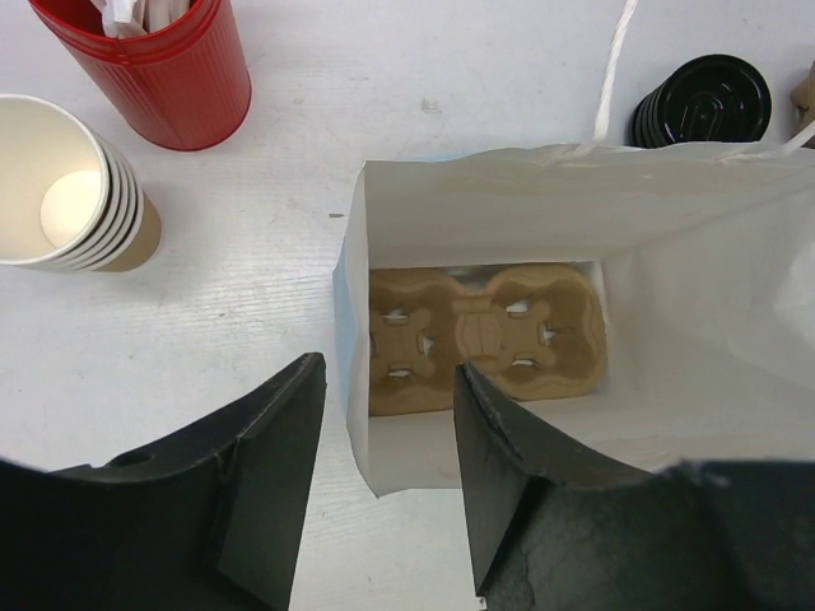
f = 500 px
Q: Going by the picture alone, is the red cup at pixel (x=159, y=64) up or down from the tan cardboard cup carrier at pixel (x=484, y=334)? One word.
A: Up
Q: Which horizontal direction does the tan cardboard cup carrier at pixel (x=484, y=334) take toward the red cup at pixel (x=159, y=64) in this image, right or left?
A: Left
